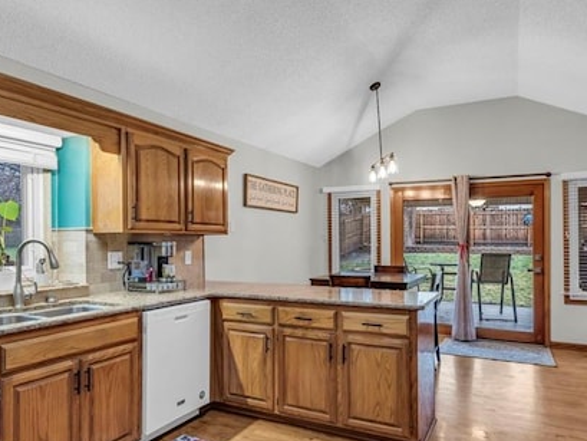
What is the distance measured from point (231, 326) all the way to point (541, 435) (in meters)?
2.19

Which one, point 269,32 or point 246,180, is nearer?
point 269,32

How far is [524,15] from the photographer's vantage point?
3.36 metres

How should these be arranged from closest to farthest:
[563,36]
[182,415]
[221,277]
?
1. [182,415]
2. [563,36]
3. [221,277]

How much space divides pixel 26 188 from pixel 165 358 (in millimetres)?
1502

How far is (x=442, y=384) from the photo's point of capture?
152 inches

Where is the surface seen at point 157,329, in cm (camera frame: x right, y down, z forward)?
(-86, 69, 273)

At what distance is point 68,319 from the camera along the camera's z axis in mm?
2220

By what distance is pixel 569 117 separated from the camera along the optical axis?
5101 mm

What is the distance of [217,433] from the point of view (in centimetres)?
286

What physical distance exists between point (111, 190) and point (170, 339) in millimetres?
1059

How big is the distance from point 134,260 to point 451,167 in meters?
4.09

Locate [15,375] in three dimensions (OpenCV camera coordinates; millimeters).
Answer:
(-1278, 713, 1974)

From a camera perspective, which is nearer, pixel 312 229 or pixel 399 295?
pixel 399 295

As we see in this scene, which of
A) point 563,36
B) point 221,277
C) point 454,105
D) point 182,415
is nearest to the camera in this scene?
point 182,415

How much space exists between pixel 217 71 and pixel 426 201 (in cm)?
354

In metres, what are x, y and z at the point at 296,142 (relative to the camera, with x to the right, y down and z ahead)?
(0.03, -0.90, 5.28)

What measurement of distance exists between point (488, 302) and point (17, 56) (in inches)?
215

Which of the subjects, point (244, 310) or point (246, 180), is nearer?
point (244, 310)

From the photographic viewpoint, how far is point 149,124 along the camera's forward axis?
3081 mm

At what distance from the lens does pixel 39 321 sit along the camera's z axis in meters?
2.14

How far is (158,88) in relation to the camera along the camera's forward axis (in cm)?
335

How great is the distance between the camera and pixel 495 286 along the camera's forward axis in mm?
5561
